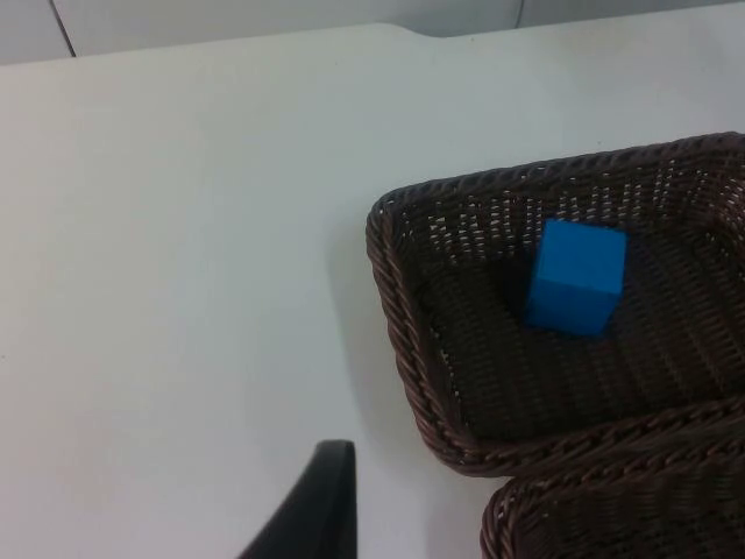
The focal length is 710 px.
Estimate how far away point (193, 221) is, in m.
0.52
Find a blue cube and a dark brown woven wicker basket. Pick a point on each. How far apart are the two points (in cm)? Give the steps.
Blue cube: at (577, 273), depth ≈ 42.6 cm
Dark brown woven wicker basket: at (510, 398), depth ≈ 44.0 cm
Difference across the image ≈ 8.6 cm
Depth difference = 44.0 - 42.6 = 1.4 cm
Total distance = sqrt(difference across the image^2 + depth difference^2) = sqrt(8.6^2 + 1.4^2) = 8.7 cm
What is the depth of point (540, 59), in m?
0.62
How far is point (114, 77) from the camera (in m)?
0.60
